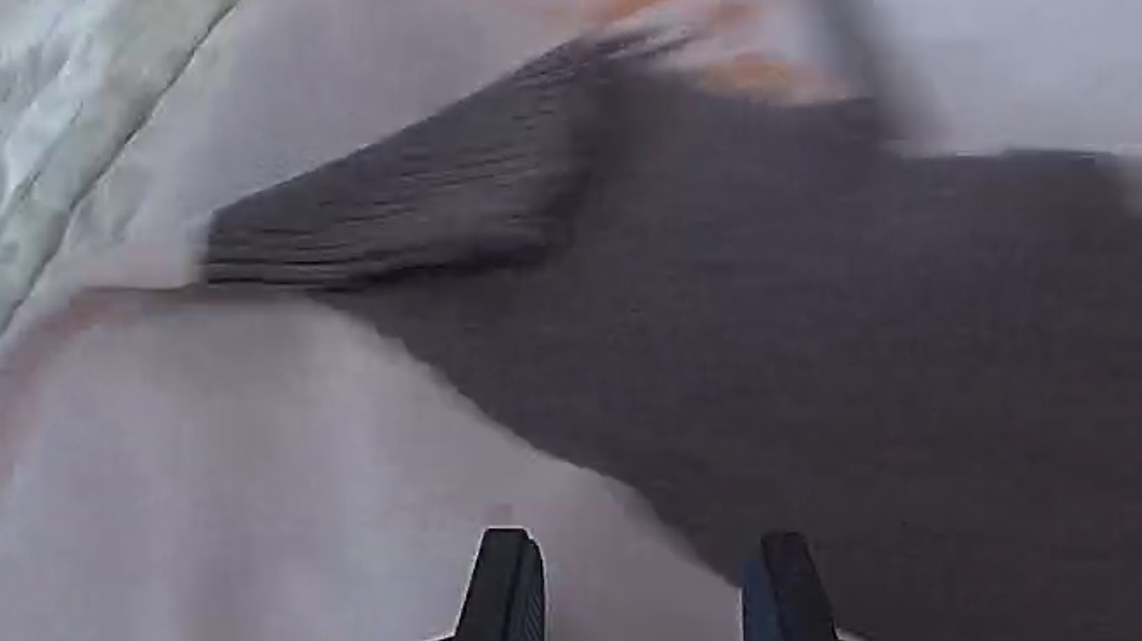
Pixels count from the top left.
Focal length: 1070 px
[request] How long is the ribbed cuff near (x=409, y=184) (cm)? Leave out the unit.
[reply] 7.9
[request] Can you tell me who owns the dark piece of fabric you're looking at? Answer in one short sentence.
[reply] I can't tell who owns the dark fabric from this photo.
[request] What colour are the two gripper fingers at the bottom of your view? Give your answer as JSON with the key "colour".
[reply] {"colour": "black"}
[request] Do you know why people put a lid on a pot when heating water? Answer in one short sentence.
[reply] A lid traps heat and steam, so the water boils faster.
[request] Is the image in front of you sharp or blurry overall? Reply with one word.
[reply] Blurry
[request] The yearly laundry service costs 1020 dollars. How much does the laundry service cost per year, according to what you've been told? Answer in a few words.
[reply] 1020 dollars
